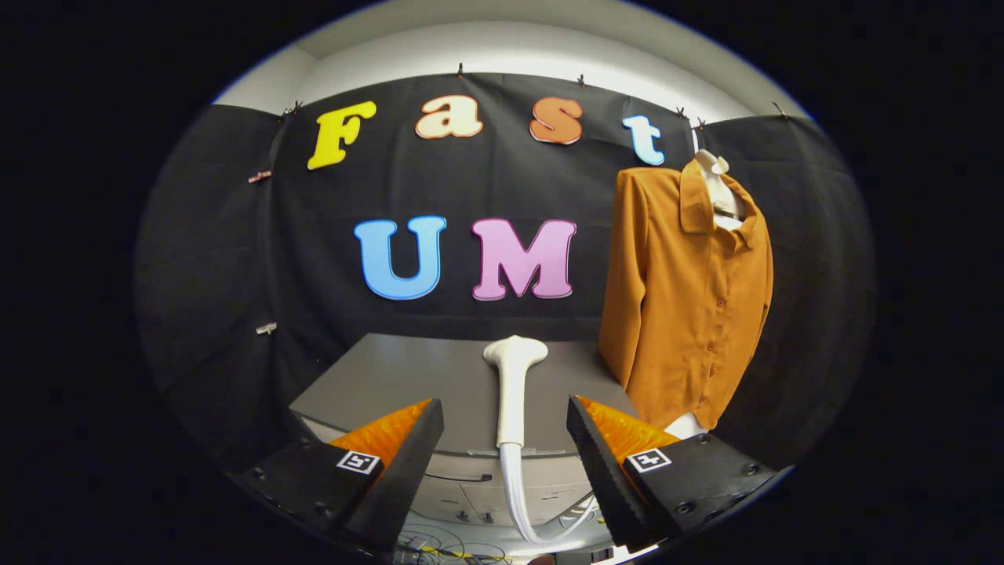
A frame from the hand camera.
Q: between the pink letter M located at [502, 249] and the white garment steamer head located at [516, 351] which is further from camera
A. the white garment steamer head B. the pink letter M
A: B. the pink letter M
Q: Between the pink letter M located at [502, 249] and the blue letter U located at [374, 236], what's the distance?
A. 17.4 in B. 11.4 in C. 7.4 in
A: A. 17.4 in
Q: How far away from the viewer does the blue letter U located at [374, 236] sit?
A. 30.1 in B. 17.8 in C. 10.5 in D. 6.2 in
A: A. 30.1 in
